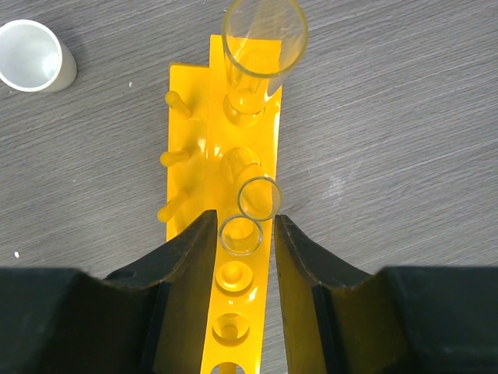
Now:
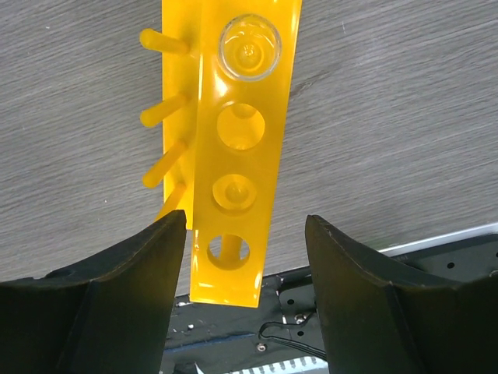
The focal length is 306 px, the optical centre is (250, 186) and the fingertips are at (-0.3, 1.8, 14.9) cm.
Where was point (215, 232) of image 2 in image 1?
[216, 362]
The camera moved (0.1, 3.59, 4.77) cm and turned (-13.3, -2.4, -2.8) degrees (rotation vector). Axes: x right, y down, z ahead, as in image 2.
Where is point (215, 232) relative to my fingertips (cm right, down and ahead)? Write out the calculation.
Match in image 1: (216, 362)
Lens distortion: small
With the camera's turn undone = (216, 362) rotated by (13.3, 2.4, 2.8) degrees = (225, 275)
Shift in y = 275 - 232 = 43 px
Pixels from centre = 275 - 186 = 89 px
Depth = (focal length * move down - pixels from centre * move ahead) / shift = (306 * 3.59 - 89 * 4.77) / 43 = (1098.54 - 424.53) / 43 = 674.01 / 43 = 15.7 cm
Right of the camera = (x - centre x) * depth / focal length = (215 - 250) * 15.7 / 306 = -1.8 cm
Down from the camera = (y - centre y) * depth / focal length = (232 - 186) * 15.7 / 306 = 2.4 cm
Offset = (right, down, depth) - fingertips = (-1.8, 2.4, 15.7) - (-0.3, 1.8, 14.9) = (-1.5, 0.6, 0.8) cm
Would closing now pinch that exact spot? yes
